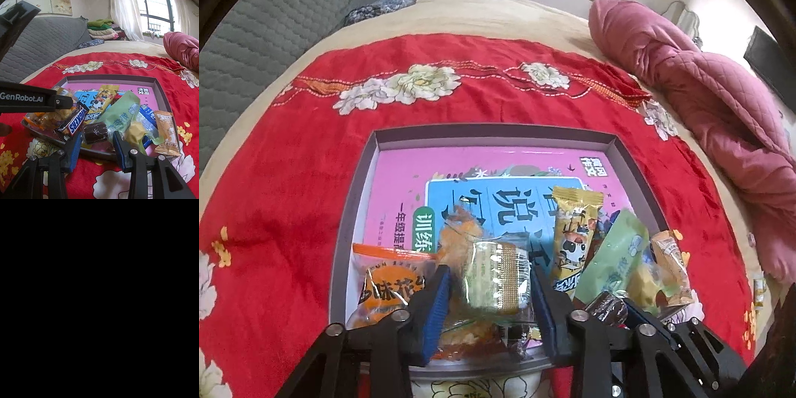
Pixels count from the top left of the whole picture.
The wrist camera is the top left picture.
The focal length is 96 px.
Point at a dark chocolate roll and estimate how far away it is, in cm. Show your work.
Position in the image: (96, 132)
Endpoints: (83, 135), (107, 131)
Span in the image = sqrt((107 - 83)**2 + (135 - 131)**2) = 24 px
Real span ~ 2.8 cm
Distance = focal length * real span / span in the image = 96 * 2.8 / 24 = 11.2 cm
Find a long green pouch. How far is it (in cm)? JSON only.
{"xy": [122, 112], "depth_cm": 13.7}
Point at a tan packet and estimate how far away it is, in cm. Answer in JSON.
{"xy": [166, 132], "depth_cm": 9.8}
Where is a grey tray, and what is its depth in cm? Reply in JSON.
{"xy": [160, 87], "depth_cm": 19.7}
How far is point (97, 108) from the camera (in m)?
0.151
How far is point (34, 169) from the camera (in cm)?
5.0
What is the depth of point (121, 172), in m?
0.110
